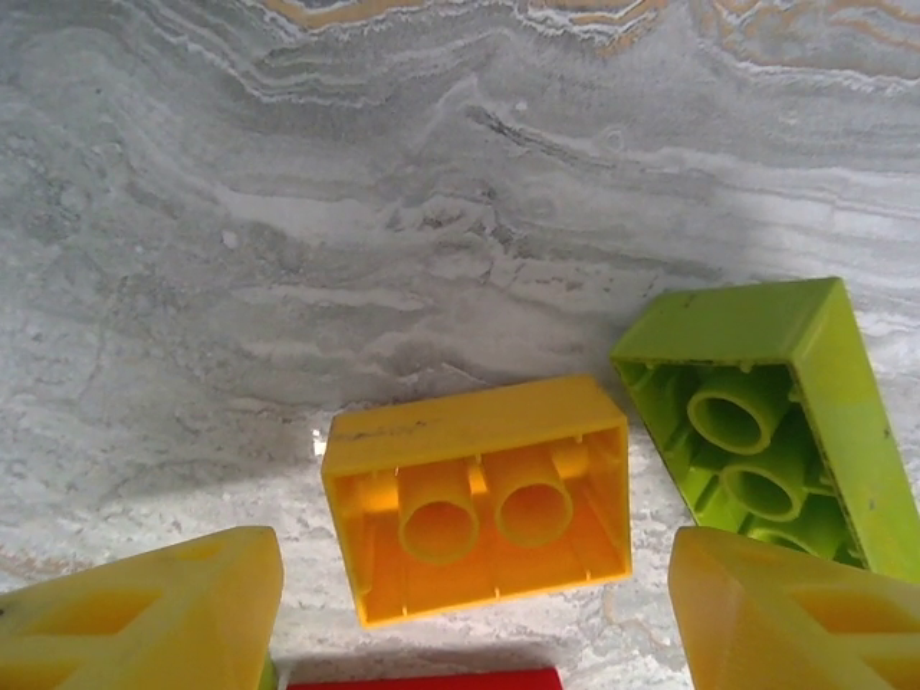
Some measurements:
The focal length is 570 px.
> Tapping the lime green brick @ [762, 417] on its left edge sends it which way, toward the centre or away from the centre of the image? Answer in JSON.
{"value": "away from the centre"}
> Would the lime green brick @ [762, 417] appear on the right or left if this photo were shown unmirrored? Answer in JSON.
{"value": "right"}
